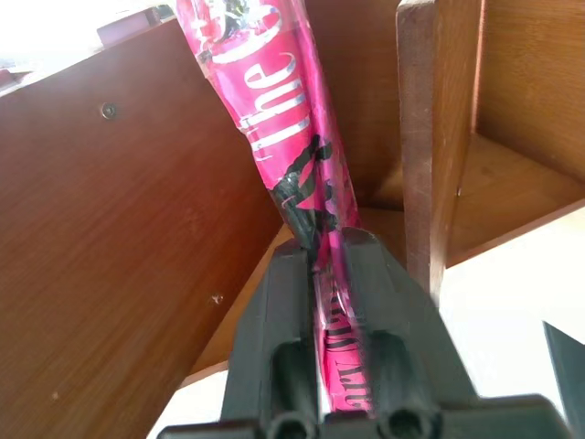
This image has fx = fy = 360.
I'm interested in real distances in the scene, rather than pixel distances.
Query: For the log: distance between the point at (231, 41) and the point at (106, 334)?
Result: 158 millimeters
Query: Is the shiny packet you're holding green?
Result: No, the packet you're holding is pink.
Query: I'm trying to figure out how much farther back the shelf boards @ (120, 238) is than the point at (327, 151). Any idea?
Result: 82 millimeters
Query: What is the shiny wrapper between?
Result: Your two dark gripper fingers
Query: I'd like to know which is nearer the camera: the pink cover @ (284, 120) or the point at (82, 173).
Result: the pink cover @ (284, 120)
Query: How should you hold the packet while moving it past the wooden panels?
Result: Gently but securely, without crushing it
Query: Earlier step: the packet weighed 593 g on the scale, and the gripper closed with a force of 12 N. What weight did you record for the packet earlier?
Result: 593 g
